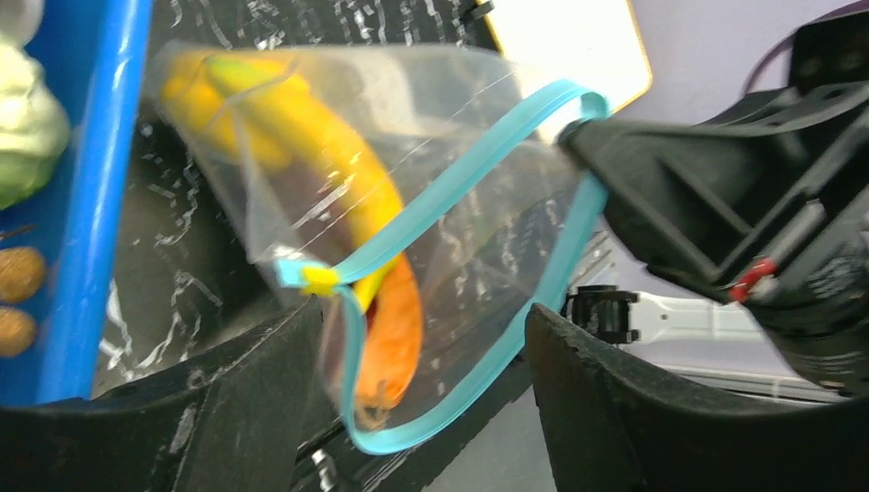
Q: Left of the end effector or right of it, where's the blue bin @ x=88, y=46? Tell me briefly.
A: left
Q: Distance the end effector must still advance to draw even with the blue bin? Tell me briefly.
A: Roughly 0.125 m ahead of the tips.
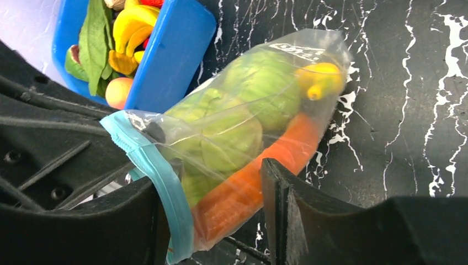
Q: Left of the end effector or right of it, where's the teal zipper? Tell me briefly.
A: left
